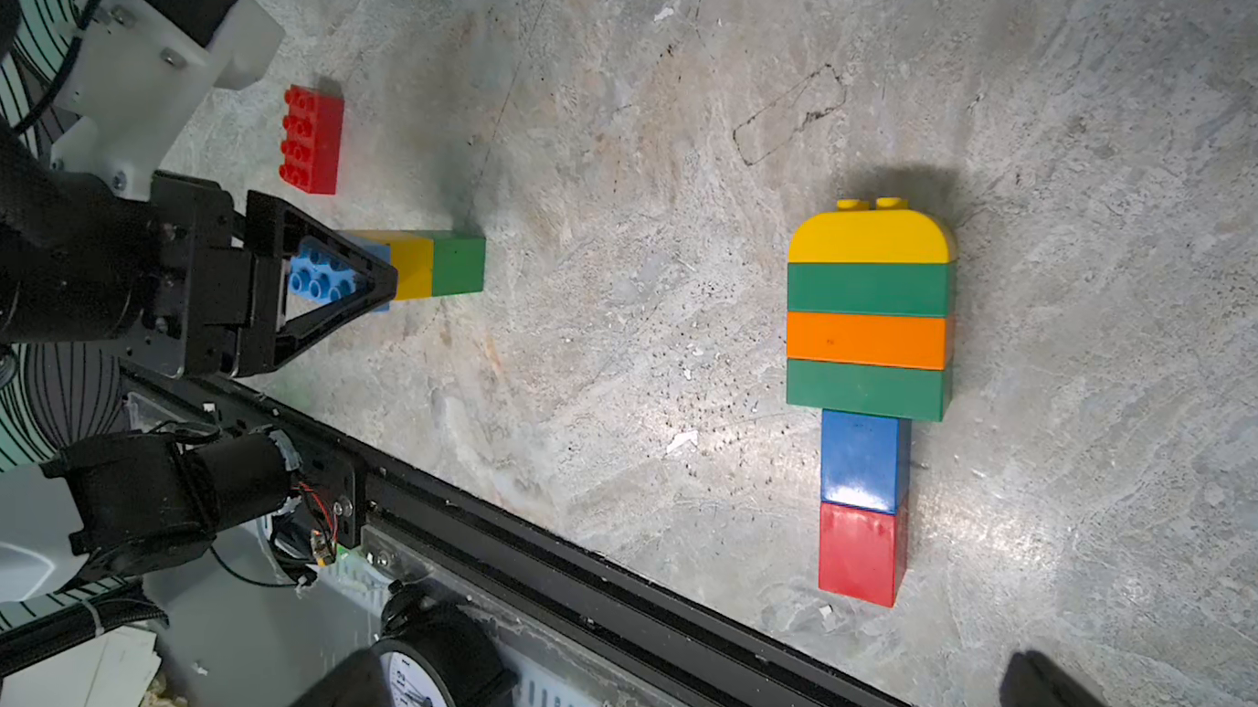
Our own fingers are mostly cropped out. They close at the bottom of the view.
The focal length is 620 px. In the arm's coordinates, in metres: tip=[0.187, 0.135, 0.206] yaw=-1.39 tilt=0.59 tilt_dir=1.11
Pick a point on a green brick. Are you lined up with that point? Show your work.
Green brick: at (868, 389)
Going straight down, the gripper lands at: (894, 426)
Error right in the image ~ -0.011 m
Error up in the image ~ 0.013 m
Image right, in the arm's axes = (cos(yaw), sin(yaw)) = (cos(-1.39), sin(-1.39)) = (0.180, -0.984)
Image up, in the arm's axes = (-sin(yaw), cos(yaw)) = (0.984, 0.180)
Move = error right * image right + error up * image up = -0.011 * (0.180, -0.984) + 0.013 * (0.984, 0.180) = (0.011, 0.013) m
Target = tip + move = (0.187, 0.135) + (0.011, 0.013) = (0.198, 0.148) m
Distance to move = sqrt(0.011**2 + 0.013**2) = 0.017 m
Lined up (within 0.02 m)? 0.017 < 0.02, so yes
